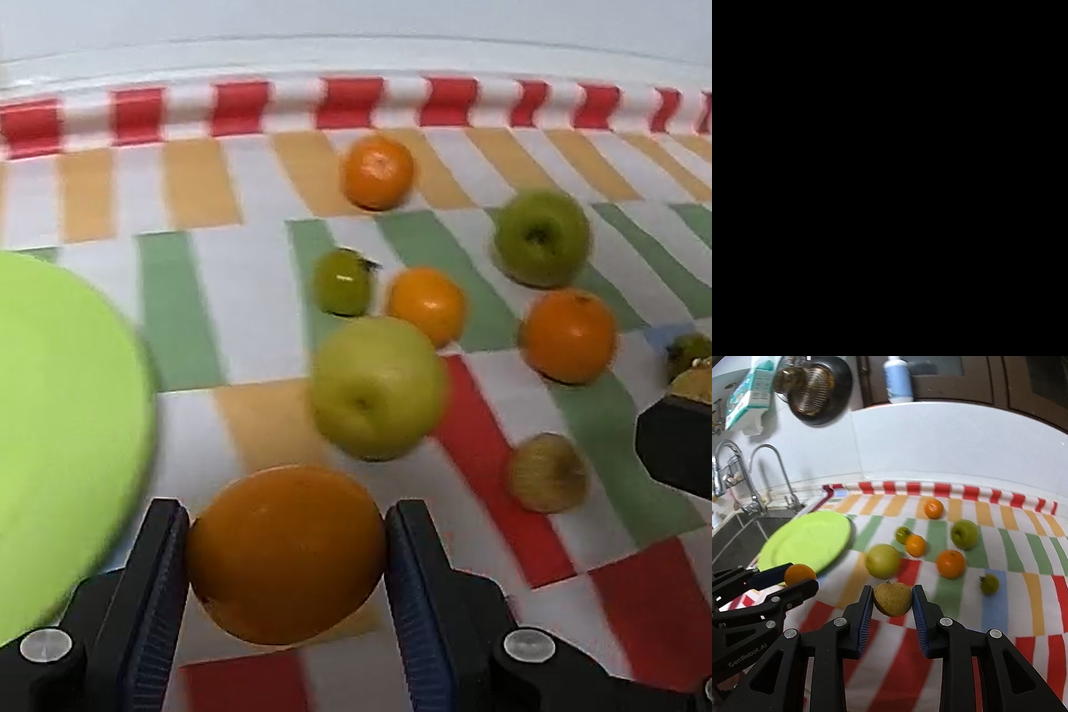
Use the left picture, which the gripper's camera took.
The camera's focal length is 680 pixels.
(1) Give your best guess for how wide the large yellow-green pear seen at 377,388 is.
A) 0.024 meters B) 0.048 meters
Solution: B)
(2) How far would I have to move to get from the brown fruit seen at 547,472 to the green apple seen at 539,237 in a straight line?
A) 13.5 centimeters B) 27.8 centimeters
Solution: A)
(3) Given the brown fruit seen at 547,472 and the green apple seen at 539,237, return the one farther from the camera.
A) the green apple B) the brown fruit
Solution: A)
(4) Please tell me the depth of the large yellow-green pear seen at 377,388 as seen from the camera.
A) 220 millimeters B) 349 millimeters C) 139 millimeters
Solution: A)
